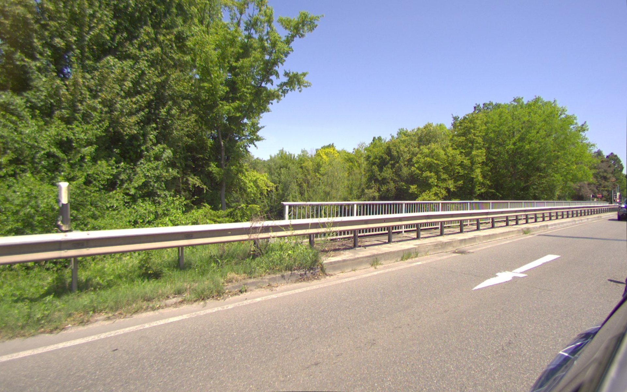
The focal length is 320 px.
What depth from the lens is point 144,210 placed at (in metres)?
7.54

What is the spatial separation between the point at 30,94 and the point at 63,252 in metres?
4.24

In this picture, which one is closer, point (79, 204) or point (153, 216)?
point (79, 204)

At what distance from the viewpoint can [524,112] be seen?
129 ft

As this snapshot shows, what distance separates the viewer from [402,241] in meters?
8.52

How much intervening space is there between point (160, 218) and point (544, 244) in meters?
11.4

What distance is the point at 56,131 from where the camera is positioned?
19.4 ft

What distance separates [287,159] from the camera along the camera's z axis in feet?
252

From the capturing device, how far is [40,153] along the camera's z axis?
686cm

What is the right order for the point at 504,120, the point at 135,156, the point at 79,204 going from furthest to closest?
the point at 504,120 → the point at 135,156 → the point at 79,204

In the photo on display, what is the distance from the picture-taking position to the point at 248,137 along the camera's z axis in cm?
1656

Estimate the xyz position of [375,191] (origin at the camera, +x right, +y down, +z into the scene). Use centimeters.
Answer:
(911, -4, 4468)

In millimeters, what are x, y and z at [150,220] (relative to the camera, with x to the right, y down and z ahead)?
(-4150, 704, 8446)

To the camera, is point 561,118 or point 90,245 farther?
point 561,118

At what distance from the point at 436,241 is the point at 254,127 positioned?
10942 mm

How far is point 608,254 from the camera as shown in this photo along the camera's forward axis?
8.18 meters

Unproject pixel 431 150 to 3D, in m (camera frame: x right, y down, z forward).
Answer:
(15.46, -5.11, 41.11)

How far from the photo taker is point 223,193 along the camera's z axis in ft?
58.8

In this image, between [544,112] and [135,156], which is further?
[544,112]

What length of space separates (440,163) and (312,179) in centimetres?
2801

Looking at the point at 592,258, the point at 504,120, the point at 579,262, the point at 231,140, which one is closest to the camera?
the point at 579,262

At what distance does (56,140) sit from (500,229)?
43.8 feet

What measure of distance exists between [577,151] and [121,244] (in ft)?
157
